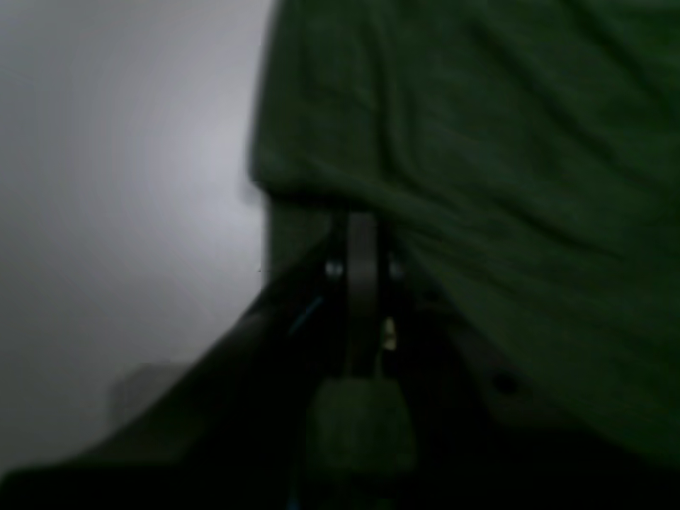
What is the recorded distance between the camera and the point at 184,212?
191mm

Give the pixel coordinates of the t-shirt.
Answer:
[536,176]

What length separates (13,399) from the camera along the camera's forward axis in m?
0.19

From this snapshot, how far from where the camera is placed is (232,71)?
0.633ft

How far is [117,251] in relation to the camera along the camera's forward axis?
192 mm

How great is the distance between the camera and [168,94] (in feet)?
0.65

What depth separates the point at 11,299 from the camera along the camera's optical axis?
195 mm

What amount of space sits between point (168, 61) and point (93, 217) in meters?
0.09

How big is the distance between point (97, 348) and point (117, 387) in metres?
0.02

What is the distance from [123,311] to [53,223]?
0.06 meters

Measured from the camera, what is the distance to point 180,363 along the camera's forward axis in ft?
0.60

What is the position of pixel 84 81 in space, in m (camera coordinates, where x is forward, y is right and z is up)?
(0.203, -0.130, 0.089)

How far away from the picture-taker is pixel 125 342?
0.19 meters

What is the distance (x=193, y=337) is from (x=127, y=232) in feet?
0.20

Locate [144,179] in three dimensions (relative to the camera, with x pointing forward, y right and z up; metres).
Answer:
(0.195, -0.096, 0.037)
